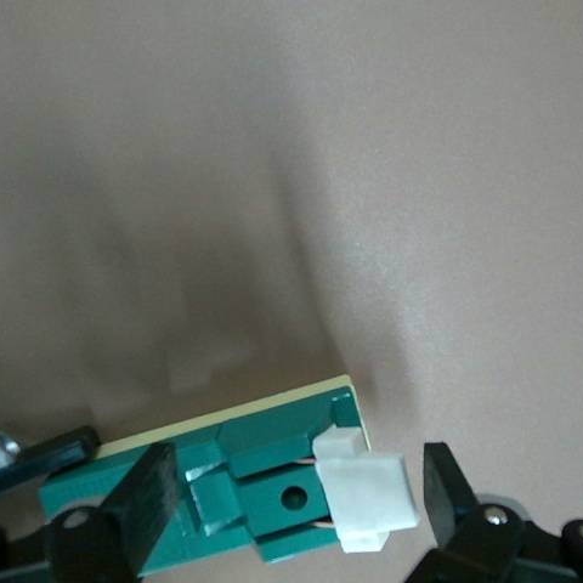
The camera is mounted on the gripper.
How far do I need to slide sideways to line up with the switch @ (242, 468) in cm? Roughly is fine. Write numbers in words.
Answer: left: two centimetres
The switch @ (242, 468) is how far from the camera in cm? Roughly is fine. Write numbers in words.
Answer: fifteen centimetres
